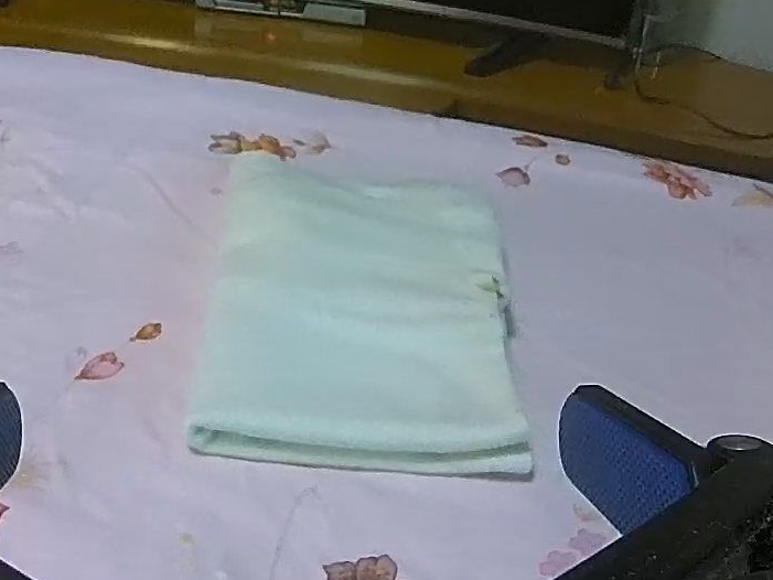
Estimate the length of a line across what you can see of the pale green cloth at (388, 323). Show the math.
Physical size ≈ 17.2 cm
Endpoints: (209, 299), (504, 339)
Size in the image = √((504 - 209)² + (339 - 299)²) = 298 px
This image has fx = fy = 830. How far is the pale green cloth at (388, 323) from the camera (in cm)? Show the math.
Depth = focal length × physical size / size in the image = 830 × 17.2 / 298 = 47.9 cm
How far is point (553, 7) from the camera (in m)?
1.16
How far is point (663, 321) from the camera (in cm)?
53.9
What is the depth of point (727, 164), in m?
1.03
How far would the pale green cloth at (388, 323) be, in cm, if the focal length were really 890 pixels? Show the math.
Depth = focal length × physical size / size in the image = 890 × 17.2 / 298 = 51.4 cm
